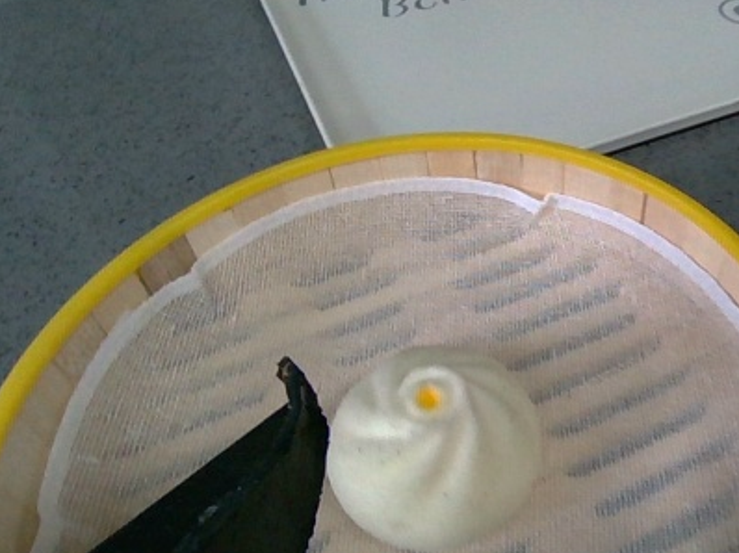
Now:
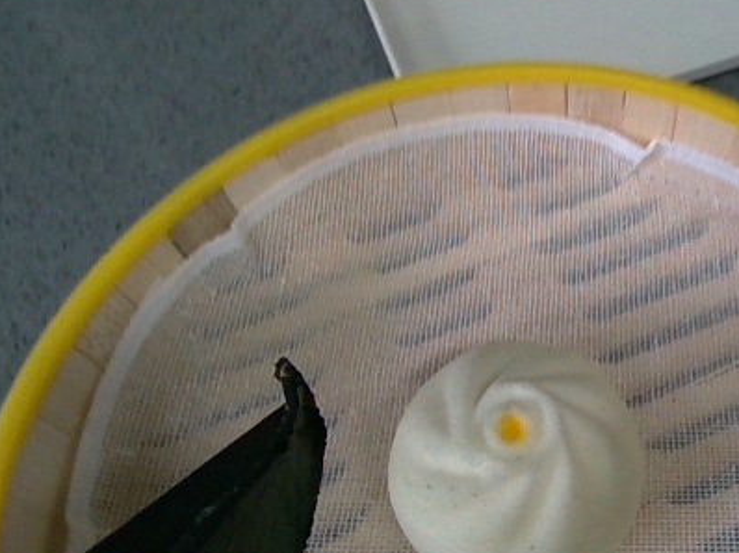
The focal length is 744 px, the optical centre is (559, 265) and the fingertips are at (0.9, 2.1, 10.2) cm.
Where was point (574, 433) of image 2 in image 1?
[480, 402]
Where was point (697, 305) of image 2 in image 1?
[588, 323]
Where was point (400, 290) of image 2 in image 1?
[336, 322]
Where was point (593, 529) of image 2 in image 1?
[497, 481]
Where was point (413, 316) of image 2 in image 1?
[348, 342]
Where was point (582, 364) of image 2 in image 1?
[488, 360]
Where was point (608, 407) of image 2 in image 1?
[510, 389]
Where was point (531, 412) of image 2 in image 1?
[444, 386]
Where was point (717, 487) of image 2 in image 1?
[606, 460]
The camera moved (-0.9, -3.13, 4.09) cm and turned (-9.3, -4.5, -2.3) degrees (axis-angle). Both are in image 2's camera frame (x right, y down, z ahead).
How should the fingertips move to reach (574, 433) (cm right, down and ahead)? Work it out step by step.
Same point in image 1: (480, 402)
Lens distortion: small
Without the rotation = (480, 402) rotated by (9.3, 4.5, 2.3) degrees = (537, 277)
Parallax in y = 277 − 433 = -156 px
Pixels from centre = 277 − 265 = 12 px
Depth = (focal length × move down − pixels from centre × move ahead) ÷ parallax = (744 × (-3.13) − 12 × 4.09) ÷ (-156) = (-2328.72 − 49.08) ÷ (-156) = -2377.8 ÷ (-156) = 15.2 cm
Right of the camera = (x − centre x) × depth ÷ focal length = (574 − 559) × 15.2 ÷ 744 = 0.3 cm
Down from the camera = (y − centre y) × depth ÷ focal length = (433 − 265) × 15.2 ÷ 744 = 3.4 cm
Offset = (right, down, depth) − fingertips = (0.3, 3.4, 15.2) − (0.9, 2.1, 10.2) = (-0.6, 1.3, 5.0) cm
Is that point where the fingertips would close? no
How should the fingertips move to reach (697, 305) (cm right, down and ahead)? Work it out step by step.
Same point in image 1: (588, 323)
Lens distortion: small
Without the rotation = (588, 323) rotated by (9.3, 4.5, 2.3) degrees = (647, 204)
Parallax in y = 204 − 305 = -101 px
Pixels from centre = 204 − 265 = -61 px
Depth = (focal length × move down − pixels from centre × move ahead) ÷ parallax = (744 × (-3.13) − (-61) × 4.09) ÷ (-101) = (-2328.72 − (-249.49)) ÷ (-101) = -2079.23 ÷ (-101) = 20.6 cm
Right of the camera = (x − centre x) × depth ÷ focal length = (697 − 559) × 20.6 ÷ 744 = 3.8 cm
Down from the camera = (y − centre y) × depth ÷ focal length = (305 − 265) × 20.6 ÷ 744 = 1.1 cm
Offset = (right, down, depth) − fingertips = (3.8, 1.1, 20.6) − (0.9, 2.1, 10.2) = (2.9, -1.0, 10.4) cm
Is that point where the fingertips would close? no
